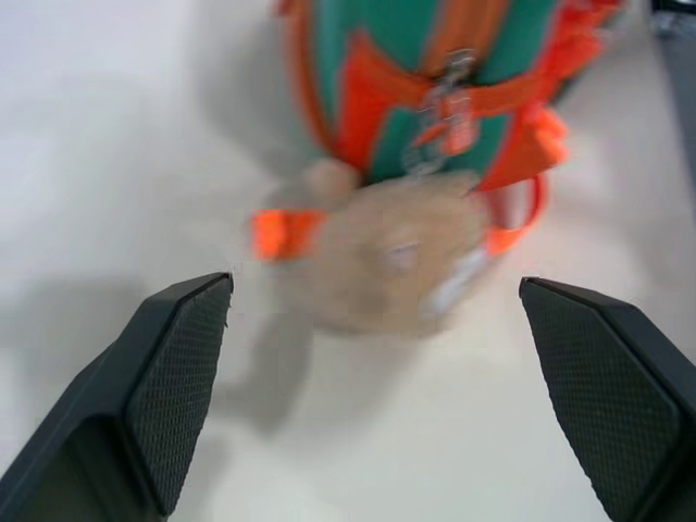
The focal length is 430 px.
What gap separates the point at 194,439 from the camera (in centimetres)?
8.1

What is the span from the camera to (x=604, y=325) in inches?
2.86

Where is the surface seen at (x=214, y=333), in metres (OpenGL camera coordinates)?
(-0.029, -0.016, -0.094)

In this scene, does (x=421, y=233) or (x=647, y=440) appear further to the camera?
(x=421, y=233)

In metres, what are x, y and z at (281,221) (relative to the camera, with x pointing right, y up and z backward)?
(-0.026, 0.016, -0.168)

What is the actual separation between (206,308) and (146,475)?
0.032 metres

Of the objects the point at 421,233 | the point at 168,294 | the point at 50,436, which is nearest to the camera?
the point at 50,436

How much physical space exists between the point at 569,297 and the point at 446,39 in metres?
0.074

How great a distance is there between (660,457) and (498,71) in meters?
0.101

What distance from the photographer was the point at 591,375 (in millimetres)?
77

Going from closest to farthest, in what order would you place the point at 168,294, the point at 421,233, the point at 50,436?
1. the point at 50,436
2. the point at 168,294
3. the point at 421,233

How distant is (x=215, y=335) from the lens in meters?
0.094

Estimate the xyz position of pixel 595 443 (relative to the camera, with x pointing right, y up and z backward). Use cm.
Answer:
(4.4, -3.2, -7.5)

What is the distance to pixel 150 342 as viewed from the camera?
0.067 meters

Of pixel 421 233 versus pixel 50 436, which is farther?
pixel 421 233

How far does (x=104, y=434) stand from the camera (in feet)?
0.188

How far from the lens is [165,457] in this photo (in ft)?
0.225

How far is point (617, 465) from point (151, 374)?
0.246 ft

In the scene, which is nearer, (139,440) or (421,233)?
(139,440)

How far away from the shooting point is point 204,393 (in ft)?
0.288

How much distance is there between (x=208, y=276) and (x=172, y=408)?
3.8cm

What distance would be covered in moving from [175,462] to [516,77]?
4.96 inches

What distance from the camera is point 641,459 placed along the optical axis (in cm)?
6.4
